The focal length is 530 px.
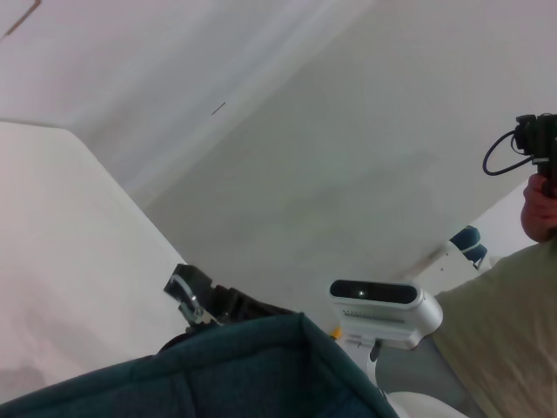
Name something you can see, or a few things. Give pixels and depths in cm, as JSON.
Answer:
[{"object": "person", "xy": [513, 331], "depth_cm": 80.7}]

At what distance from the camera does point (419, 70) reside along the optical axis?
4.790ft

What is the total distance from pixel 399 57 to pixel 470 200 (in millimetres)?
461

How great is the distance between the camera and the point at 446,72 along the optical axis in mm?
1458

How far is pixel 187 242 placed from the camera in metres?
1.565

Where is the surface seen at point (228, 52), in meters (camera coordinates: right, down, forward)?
(-0.074, -0.264, 0.886)

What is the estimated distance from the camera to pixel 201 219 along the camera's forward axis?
1546mm

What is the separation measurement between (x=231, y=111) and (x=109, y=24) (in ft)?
2.429

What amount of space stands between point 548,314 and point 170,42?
660mm

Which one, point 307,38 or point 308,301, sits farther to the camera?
point 308,301

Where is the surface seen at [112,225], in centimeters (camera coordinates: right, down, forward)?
(-19.4, 1.8, 64.4)

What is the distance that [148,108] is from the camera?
849 millimetres

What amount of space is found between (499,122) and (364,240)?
49.8 centimetres

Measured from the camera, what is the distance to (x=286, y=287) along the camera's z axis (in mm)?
1602

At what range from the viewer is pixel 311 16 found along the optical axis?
1057mm

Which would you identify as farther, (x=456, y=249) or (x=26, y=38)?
(x=456, y=249)

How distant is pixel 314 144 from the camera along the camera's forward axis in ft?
4.935

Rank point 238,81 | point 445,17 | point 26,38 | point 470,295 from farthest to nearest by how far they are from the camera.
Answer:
point 445,17
point 238,81
point 470,295
point 26,38
